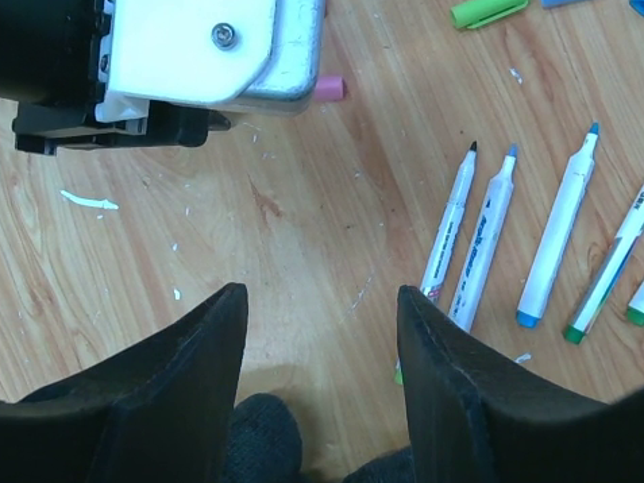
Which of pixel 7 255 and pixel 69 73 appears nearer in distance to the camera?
pixel 69 73

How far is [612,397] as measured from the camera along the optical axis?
27.9 cm

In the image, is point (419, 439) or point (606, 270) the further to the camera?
point (606, 270)

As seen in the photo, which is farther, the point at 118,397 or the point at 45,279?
the point at 45,279

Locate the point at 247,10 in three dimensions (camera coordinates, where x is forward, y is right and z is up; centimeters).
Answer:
(11.1, -1.6, 4.9)

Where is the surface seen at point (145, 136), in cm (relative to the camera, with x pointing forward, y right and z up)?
(17.8, -5.9, 3.5)

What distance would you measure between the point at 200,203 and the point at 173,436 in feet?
0.703

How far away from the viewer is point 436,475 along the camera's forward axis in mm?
91

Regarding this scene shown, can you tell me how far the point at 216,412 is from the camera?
0.117 m

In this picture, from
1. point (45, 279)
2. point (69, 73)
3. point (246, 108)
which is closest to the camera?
point (246, 108)

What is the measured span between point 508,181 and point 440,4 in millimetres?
100

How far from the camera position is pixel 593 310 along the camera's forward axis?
0.873ft

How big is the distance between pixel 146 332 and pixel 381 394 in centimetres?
13.6

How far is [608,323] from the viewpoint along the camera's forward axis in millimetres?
276

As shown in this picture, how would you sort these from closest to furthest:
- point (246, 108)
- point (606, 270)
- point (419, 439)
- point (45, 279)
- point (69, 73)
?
point (419, 439) → point (246, 108) → point (69, 73) → point (606, 270) → point (45, 279)

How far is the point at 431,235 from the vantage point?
281 mm

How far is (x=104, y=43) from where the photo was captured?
0.490 feet

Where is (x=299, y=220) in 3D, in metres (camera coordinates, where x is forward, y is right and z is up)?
(0.287, -0.012, 0.012)

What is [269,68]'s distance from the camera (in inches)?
4.55

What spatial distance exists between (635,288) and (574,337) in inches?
1.71

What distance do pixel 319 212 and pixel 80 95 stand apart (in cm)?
14.5

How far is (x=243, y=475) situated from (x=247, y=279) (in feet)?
0.326

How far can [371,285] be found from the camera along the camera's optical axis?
0.286 m
